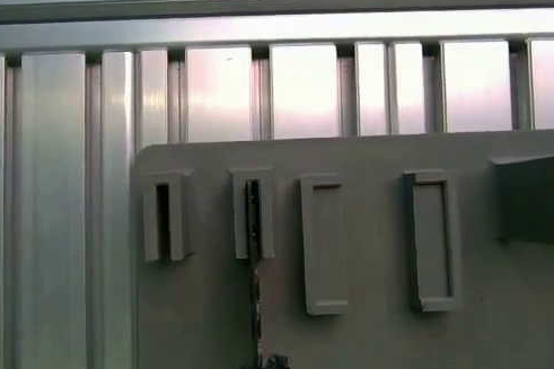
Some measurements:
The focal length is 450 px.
what length is the grey holder block @ (430, 189)
[mm]
Answer:
~59 millimeters
Tell me how far into the scene the grey holder block @ (430, 189) sits, measured from the camera. [mm]
Answer:
~188 millimeters
